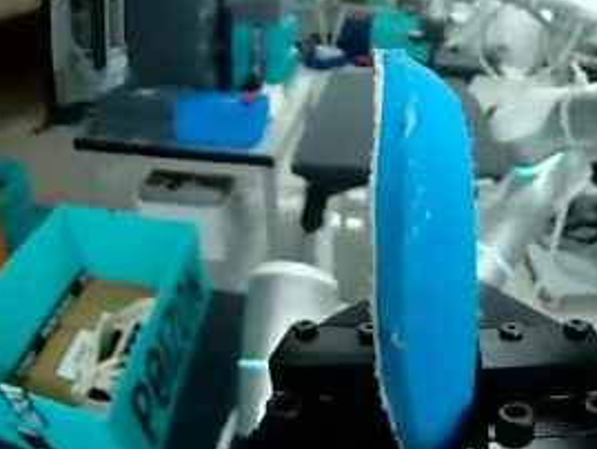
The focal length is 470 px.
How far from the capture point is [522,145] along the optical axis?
1.800 ft

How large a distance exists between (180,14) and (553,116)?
150.1 centimetres

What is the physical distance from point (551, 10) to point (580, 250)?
1326mm

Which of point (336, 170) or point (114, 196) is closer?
point (336, 170)

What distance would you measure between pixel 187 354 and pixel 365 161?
2.825 ft

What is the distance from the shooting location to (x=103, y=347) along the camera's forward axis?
2.020 ft

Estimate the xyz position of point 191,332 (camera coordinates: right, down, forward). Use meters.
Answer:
(-0.177, 0.176, 0.736)

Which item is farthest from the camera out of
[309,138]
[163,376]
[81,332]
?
[309,138]

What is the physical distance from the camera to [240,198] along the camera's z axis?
1.961 meters

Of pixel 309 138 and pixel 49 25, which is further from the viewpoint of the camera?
pixel 49 25

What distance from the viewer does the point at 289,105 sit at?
1.847 metres

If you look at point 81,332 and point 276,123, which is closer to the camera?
point 81,332

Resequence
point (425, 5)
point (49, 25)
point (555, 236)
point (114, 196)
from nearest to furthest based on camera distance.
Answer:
1. point (425, 5)
2. point (114, 196)
3. point (555, 236)
4. point (49, 25)

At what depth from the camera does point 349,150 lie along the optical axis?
1451 mm

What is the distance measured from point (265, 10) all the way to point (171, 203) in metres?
0.840

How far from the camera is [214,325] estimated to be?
2.575 ft

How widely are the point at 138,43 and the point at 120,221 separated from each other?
3.844 feet

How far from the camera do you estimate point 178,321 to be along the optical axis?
676mm

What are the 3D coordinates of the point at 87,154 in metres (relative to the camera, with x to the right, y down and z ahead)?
(-0.752, -0.194, 1.526)

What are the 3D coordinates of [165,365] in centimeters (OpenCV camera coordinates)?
(-19.2, 19.8, 61.7)

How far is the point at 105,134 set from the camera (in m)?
1.530

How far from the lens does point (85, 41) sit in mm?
3544

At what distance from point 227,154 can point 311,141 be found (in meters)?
0.278
